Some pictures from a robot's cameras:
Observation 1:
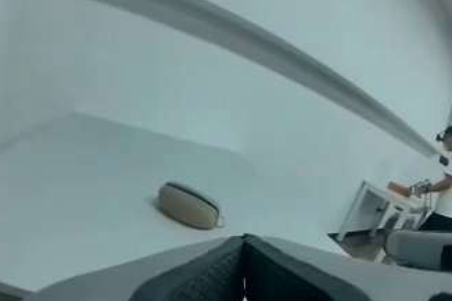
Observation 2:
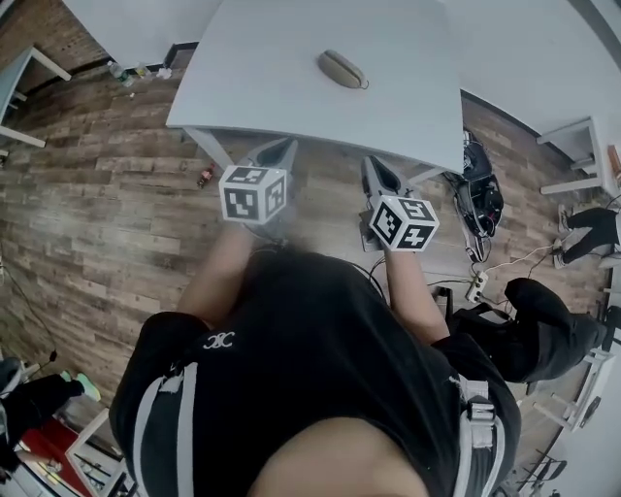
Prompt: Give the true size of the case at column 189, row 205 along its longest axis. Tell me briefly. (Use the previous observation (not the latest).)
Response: It comes to about 180 mm.

